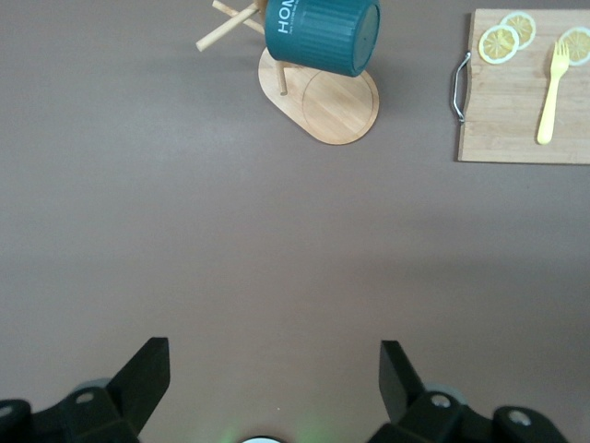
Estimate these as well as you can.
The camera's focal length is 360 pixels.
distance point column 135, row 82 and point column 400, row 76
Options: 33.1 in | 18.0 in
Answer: 18.0 in
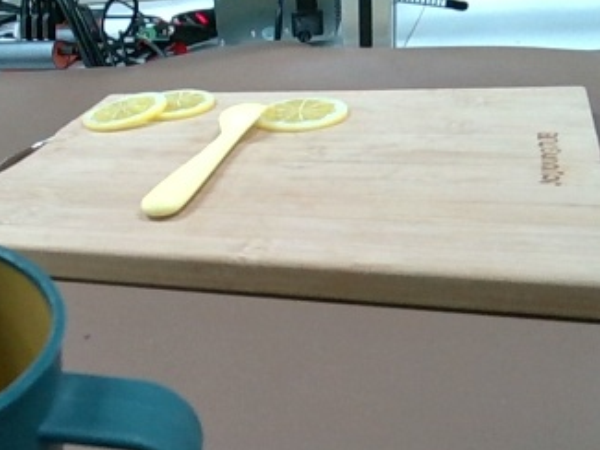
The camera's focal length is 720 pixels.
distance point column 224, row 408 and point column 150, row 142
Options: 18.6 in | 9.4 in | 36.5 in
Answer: 9.4 in
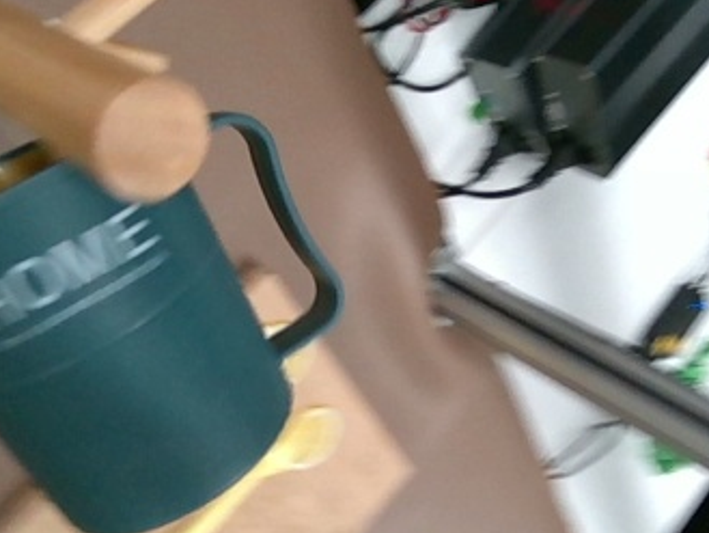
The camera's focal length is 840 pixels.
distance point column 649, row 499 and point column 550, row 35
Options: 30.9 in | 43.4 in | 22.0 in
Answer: 43.4 in
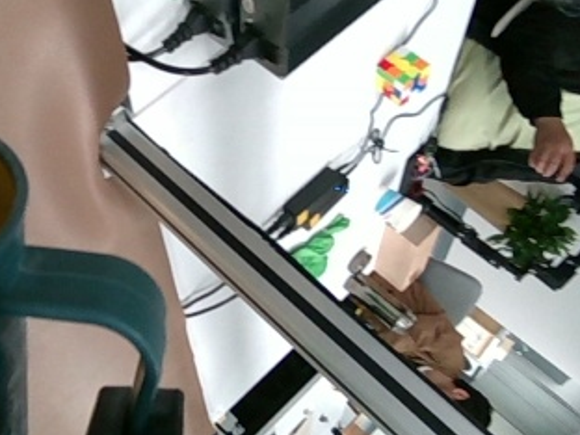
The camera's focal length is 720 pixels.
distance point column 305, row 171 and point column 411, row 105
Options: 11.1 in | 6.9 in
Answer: 11.1 in
